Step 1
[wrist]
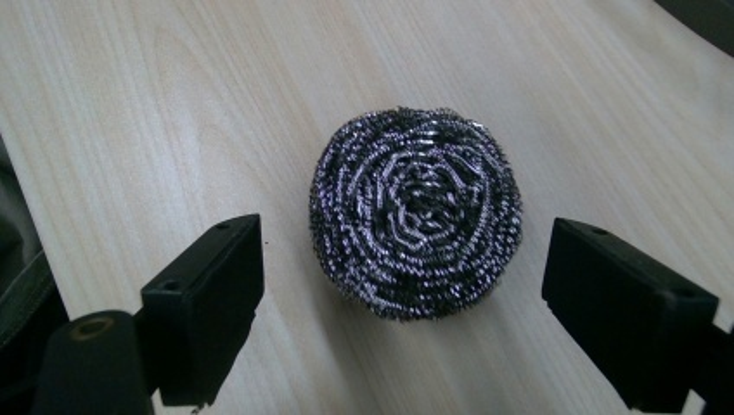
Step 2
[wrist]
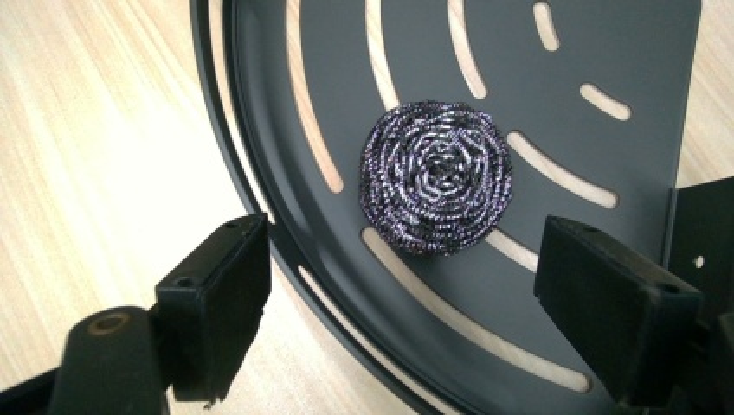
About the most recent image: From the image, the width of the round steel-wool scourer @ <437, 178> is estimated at 5.6 cm.
